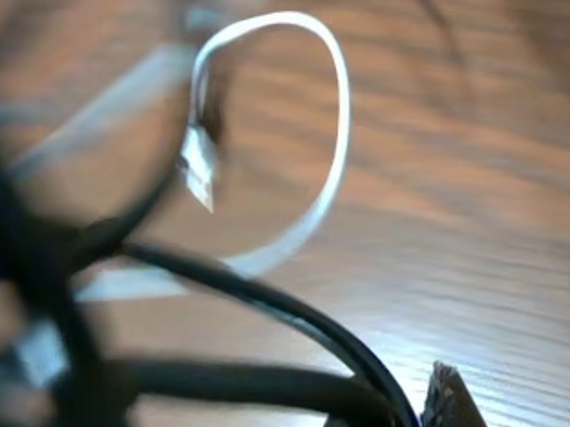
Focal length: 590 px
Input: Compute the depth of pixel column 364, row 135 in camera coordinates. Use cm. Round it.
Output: 22 cm
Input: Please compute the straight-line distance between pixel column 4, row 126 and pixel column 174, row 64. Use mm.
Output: 98 mm
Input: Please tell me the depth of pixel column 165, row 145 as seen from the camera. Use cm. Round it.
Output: 26 cm
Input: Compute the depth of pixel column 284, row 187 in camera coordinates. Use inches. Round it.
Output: 9 in
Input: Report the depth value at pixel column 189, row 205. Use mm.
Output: 257 mm
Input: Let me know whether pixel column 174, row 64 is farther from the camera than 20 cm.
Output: Yes
